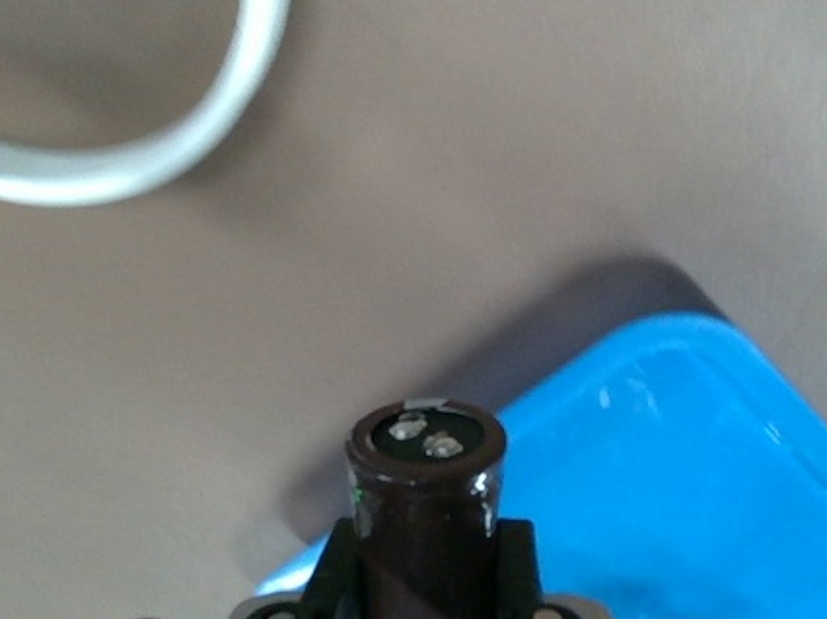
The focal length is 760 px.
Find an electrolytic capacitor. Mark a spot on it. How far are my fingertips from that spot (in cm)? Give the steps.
Where the fingertips would meet: pixel (431, 589), depth ≈ 16.4 cm
Electrolytic capacitor: pixel (423, 456), depth ≈ 13.2 cm
Forward = object depth - fingertip depth = 13.2 - 16.4 = -3.2 cm
Right of the fingertips ≈ 0.1 cm
Down from the fingertips ≈ -3.6 cm
Distance = √(forward² + right² + down²) = √((-3.2)² + 0.1² + (-3.6)²) = 4.8 cm
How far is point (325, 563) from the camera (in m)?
0.141
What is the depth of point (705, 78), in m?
0.249
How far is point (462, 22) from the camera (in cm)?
23.8
